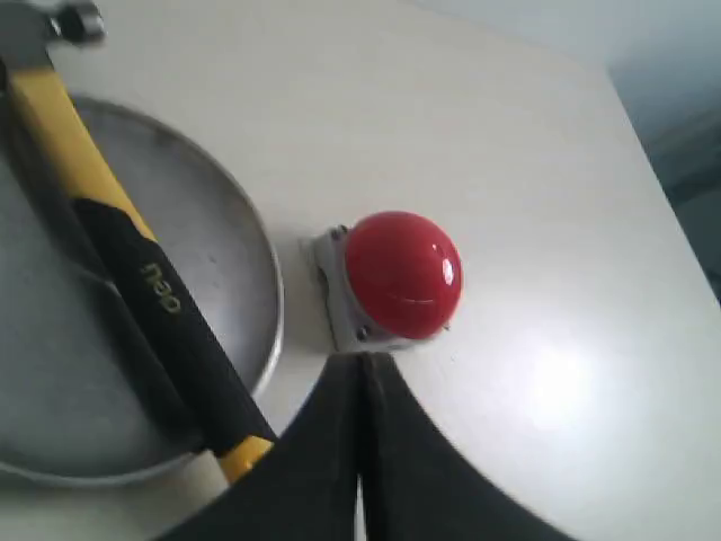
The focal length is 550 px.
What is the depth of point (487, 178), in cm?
57.0
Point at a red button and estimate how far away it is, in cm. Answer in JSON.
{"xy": [401, 262], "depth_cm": 35.3}
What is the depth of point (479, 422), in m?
0.43
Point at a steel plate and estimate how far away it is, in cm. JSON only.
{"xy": [94, 414], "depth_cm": 27.5}
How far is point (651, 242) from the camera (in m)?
0.74
